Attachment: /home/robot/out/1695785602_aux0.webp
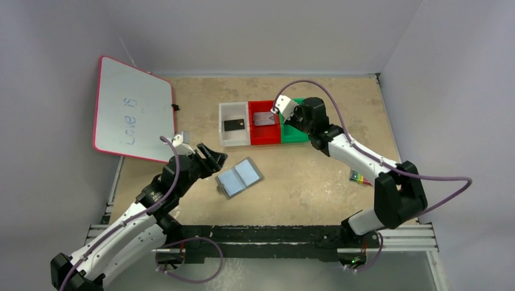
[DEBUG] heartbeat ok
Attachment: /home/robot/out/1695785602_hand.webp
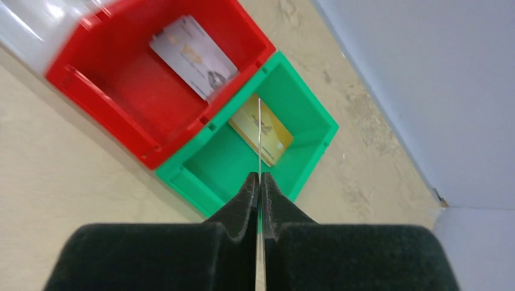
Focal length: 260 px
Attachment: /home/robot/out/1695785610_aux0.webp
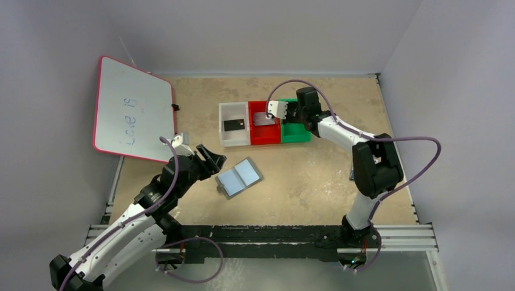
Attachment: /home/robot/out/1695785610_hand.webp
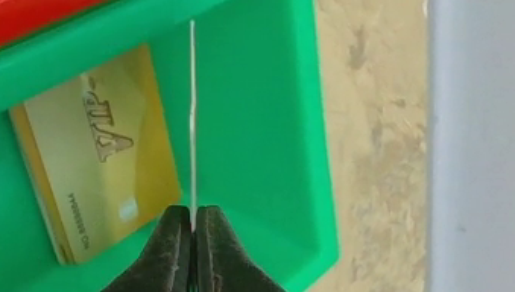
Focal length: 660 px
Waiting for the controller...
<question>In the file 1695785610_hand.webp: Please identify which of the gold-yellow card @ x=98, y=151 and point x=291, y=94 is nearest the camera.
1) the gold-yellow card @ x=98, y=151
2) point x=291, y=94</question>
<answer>2)</answer>
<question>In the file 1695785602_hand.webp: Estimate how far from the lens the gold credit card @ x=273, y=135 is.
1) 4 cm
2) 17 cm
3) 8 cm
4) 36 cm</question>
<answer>4)</answer>
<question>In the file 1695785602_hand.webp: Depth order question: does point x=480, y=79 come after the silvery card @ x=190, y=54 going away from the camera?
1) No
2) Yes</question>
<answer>2)</answer>
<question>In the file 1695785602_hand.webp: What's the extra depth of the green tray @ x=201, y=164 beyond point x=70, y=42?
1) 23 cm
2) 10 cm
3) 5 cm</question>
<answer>2)</answer>
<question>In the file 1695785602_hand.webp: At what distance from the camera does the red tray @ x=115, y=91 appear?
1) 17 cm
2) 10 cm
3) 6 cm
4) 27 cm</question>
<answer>4)</answer>
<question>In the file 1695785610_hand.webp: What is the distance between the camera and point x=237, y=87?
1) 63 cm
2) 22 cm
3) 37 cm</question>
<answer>2)</answer>
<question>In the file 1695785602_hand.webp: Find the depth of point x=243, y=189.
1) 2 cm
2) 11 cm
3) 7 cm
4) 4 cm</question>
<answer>2)</answer>
